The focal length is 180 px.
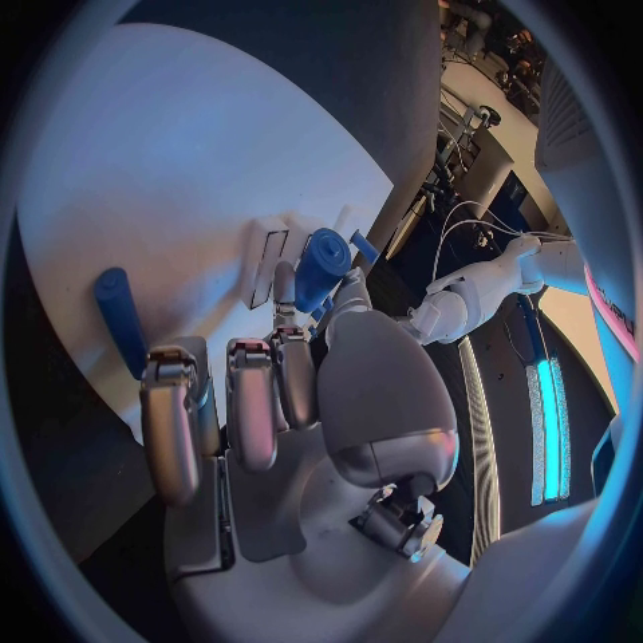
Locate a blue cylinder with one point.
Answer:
(322, 268)

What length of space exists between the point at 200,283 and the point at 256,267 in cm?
3.5

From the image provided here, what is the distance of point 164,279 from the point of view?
0.07 meters

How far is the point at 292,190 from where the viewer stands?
4.19 inches

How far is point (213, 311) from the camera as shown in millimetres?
114

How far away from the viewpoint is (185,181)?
53mm

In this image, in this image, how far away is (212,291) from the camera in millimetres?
103

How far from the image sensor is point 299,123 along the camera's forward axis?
7.6 cm

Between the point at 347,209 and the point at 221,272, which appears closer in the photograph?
the point at 221,272

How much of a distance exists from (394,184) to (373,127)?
0.18m

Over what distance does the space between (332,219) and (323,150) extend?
7.2 cm

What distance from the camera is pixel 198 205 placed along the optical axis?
6.4 centimetres

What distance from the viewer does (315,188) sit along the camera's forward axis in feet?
0.40

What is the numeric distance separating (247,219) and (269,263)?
1.12 inches

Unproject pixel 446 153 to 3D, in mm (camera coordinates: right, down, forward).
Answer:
(933, -963, 882)

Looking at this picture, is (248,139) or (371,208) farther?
(371,208)

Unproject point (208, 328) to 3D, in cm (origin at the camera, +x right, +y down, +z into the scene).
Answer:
(-8.0, 0.5, 11.9)

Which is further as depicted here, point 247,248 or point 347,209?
point 347,209
